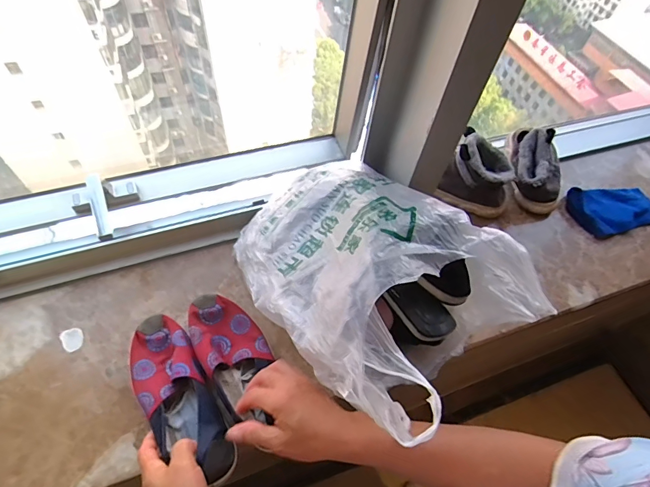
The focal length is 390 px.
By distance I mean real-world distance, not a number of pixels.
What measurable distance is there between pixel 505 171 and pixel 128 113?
2.275 ft

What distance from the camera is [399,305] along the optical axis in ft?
1.81

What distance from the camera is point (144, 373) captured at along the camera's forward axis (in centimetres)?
53.2

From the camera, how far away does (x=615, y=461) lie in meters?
0.33

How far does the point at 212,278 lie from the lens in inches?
25.43

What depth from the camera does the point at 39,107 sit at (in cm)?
59.2

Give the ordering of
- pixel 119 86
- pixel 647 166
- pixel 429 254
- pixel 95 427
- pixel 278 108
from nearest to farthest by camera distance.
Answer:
pixel 429 254
pixel 95 427
pixel 119 86
pixel 278 108
pixel 647 166

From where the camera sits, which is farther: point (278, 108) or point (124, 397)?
point (278, 108)

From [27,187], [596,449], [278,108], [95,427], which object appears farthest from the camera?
[278,108]

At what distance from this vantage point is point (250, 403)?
1.459 feet

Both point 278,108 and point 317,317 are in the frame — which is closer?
point 317,317

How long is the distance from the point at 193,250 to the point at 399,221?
38.8cm

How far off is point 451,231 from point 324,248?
15.9cm

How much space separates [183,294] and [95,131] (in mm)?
316

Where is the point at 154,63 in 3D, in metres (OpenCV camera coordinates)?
(-0.303, -0.320, 0.694)

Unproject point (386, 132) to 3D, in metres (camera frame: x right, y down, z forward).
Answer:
(0.097, -0.175, 0.611)

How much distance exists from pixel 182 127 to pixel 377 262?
0.52 metres

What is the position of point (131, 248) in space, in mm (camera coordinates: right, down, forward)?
(-333, 9, 669)

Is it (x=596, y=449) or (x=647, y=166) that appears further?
(x=647, y=166)

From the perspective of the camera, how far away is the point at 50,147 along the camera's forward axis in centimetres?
61.7

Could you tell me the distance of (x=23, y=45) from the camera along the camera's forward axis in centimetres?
57.1

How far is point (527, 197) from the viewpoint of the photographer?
0.80 m

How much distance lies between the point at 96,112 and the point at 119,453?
53.2 cm
